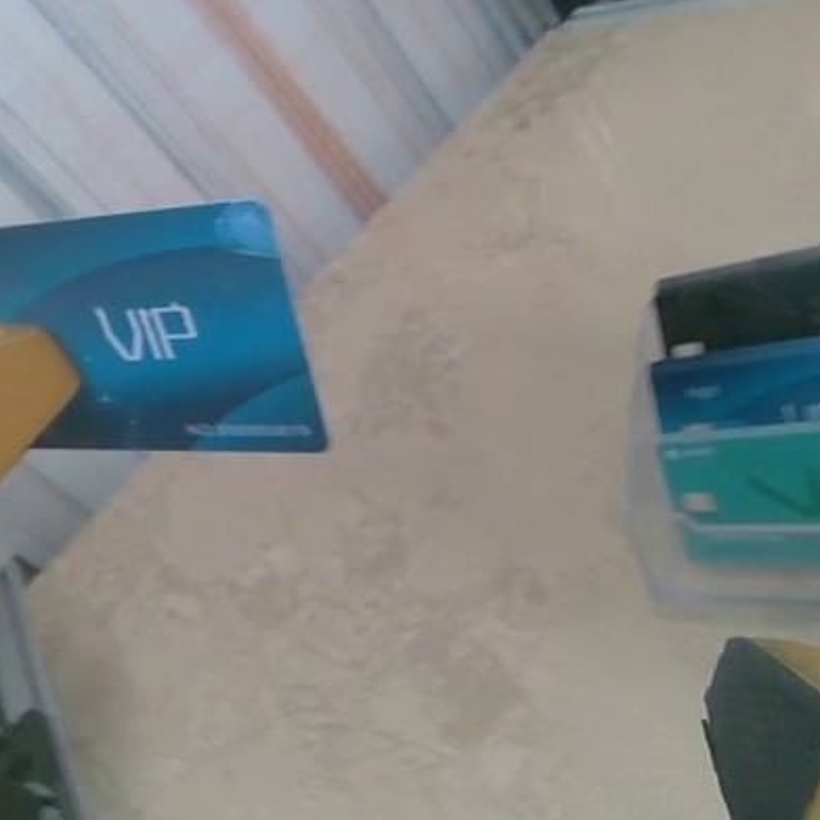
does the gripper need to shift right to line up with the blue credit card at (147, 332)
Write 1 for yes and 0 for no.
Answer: 0
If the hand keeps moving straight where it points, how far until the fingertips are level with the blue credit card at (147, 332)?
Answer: 78 mm
